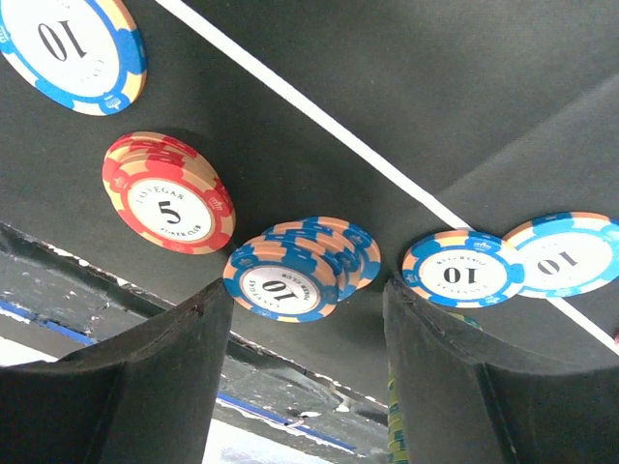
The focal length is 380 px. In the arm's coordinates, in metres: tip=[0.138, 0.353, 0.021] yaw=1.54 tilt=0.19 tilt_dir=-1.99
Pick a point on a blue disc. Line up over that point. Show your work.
Blue disc: pixel (456, 268)
Spot straight below the gripper: (306, 286)
Error right in the image: about 0.052 m
Error up in the image: about 0.020 m
Image right, in the arm's axes = (cos(yaw), sin(yaw)) = (cos(1.54), sin(1.54)) = (0.031, 1.000)
Image up, in the arm's axes = (-sin(yaw), cos(yaw)) = (-1.000, 0.031)
Move = error right * image right + error up * image up = 0.052 * (0.031, 1.000) + 0.020 * (-1.000, 0.031) = (-0.018, 0.053) m
Target = tip + move = (0.138, 0.353) + (-0.018, 0.053) = (0.120, 0.406) m
Distance to move = sqrt((-0.018)^2 + 0.053^2) = 0.056 m
Lined up already (within 0.02 m)? 0.056 >= 0.02, so no
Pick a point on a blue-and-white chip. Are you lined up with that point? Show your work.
Blue-and-white chip: pixel (75, 48)
Spot straight below the gripper: (306, 286)
Error right in the image: about -0.059 m
Error up in the image: about 0.086 m
Image right, in the arm's axes = (cos(yaw), sin(yaw)) = (cos(1.54), sin(1.54)) = (0.031, 1.000)
Image up, in the arm's axes = (-sin(yaw), cos(yaw)) = (-1.000, 0.031)
Move = error right * image right + error up * image up = -0.059 * (0.031, 1.000) + 0.086 * (-1.000, 0.031) = (-0.088, -0.056) m
Target = tip + move = (0.138, 0.353) + (-0.088, -0.056) = (0.050, 0.297) m
Distance to move = sqrt((-0.088)^2 + (-0.056)^2) = 0.104 m
Lined up (within 0.02 m)? 0.104 >= 0.02, so no
